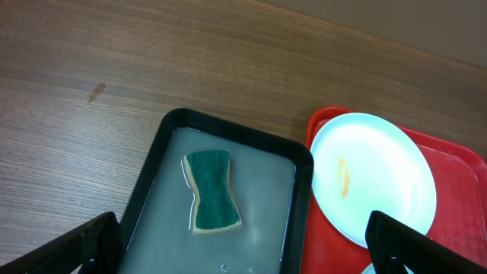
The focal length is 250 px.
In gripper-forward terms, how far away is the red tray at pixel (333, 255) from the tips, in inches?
5.4 inches.
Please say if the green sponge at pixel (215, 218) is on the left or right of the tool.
Left.
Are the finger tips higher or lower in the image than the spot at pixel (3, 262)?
Higher.
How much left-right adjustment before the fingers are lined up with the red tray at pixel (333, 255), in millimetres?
Right: 111 millimetres.
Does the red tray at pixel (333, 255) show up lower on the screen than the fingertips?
Yes.
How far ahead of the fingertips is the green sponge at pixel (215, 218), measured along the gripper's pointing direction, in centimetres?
12.9 centimetres.
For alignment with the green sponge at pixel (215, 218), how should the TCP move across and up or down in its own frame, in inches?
Left: 1.2 inches, down: 4.8 inches.
